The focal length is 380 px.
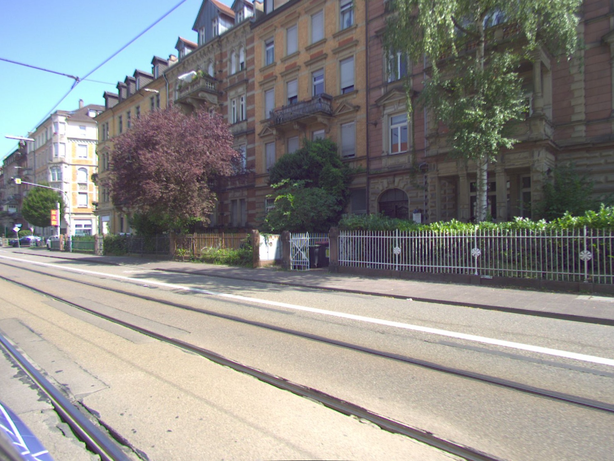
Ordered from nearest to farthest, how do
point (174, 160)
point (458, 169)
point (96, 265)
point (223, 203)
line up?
point (458, 169) → point (96, 265) → point (174, 160) → point (223, 203)

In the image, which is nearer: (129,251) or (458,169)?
(458,169)

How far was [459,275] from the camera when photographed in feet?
34.9

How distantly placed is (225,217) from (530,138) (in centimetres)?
2120

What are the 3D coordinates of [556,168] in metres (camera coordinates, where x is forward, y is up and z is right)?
(13.84, 2.21, 9.10)

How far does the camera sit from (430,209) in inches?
681

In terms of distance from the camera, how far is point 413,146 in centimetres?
1809

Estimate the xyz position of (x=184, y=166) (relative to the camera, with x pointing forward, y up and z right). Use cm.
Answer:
(2004, 322, -637)

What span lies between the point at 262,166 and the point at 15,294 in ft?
59.0

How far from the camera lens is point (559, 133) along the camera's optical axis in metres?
13.8

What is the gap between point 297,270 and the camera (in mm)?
14671

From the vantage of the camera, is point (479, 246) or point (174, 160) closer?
point (479, 246)

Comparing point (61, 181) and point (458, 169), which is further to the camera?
point (61, 181)

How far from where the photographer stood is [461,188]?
16715 millimetres

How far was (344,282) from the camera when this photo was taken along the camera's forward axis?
35.7 ft

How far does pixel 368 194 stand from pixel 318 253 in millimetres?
5444

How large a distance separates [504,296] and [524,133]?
768 centimetres

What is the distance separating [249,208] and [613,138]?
20188mm

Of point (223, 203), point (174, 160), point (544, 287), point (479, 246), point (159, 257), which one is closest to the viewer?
point (544, 287)

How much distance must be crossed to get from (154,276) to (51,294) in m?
4.03

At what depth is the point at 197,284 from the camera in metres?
11.1

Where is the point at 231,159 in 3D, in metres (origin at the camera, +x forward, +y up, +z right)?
(24.81, 4.45, -4.86)

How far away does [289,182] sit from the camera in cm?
2139
